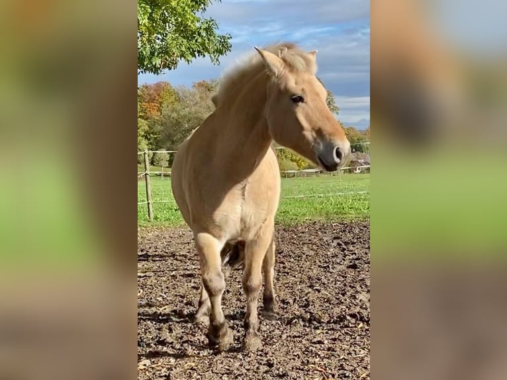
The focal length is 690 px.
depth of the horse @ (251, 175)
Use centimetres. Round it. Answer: 402 cm.
